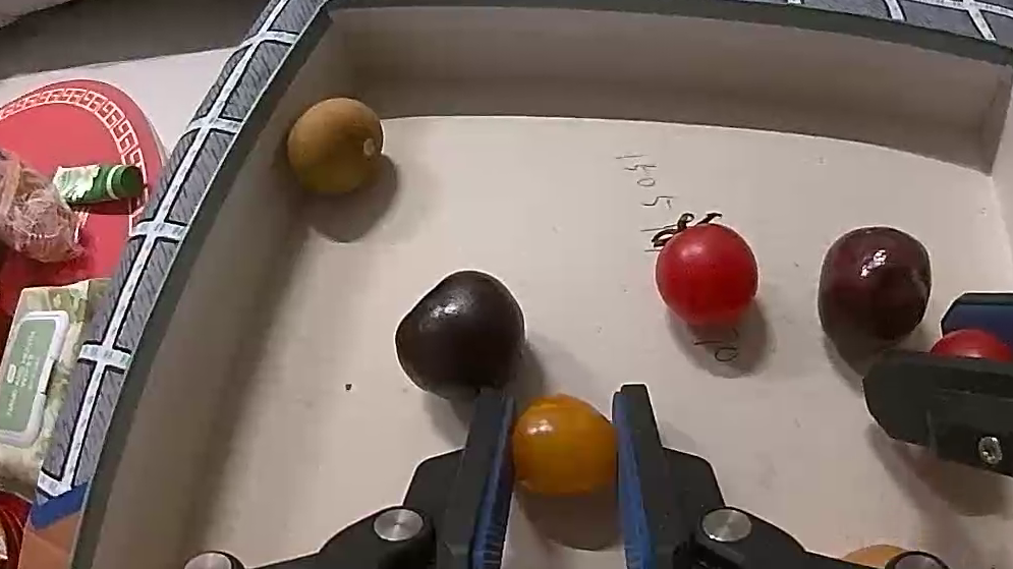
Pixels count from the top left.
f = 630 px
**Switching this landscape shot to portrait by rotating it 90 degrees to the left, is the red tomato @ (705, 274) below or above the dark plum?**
above

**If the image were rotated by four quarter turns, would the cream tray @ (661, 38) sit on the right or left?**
right

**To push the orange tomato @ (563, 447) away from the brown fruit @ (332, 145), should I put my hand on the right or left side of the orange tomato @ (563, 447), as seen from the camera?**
left

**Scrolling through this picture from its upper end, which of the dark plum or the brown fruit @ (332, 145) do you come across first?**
the brown fruit

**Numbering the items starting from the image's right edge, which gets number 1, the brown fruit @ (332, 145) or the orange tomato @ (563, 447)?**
the orange tomato

